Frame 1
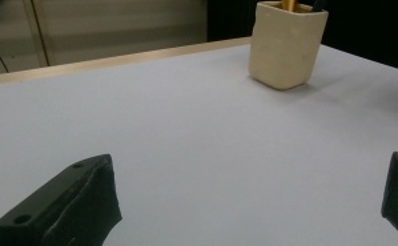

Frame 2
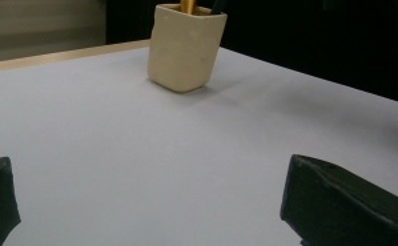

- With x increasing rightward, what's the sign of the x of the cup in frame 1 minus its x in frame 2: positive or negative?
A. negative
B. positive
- B.
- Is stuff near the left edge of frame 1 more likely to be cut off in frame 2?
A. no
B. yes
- B.
